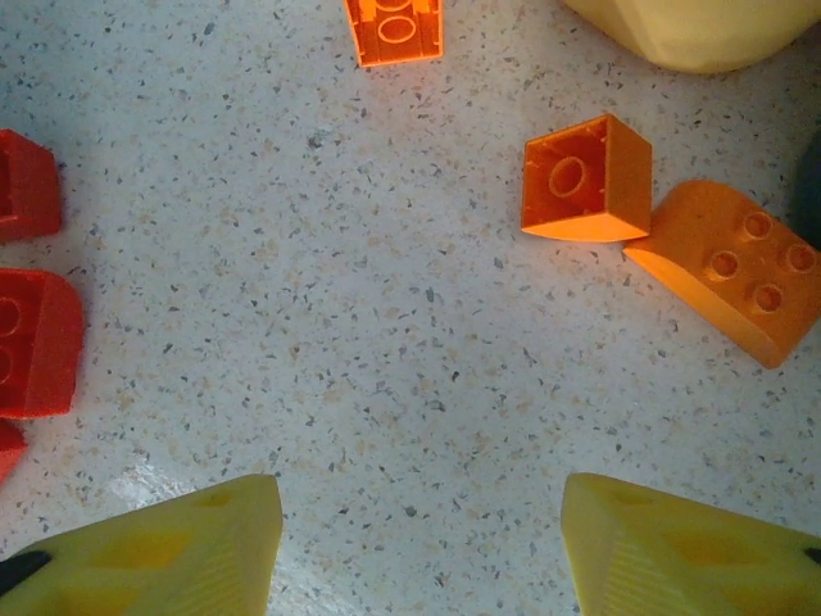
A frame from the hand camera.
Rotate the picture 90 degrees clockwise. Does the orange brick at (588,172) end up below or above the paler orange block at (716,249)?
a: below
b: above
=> b
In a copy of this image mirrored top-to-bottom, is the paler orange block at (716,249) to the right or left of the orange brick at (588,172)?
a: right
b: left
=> a
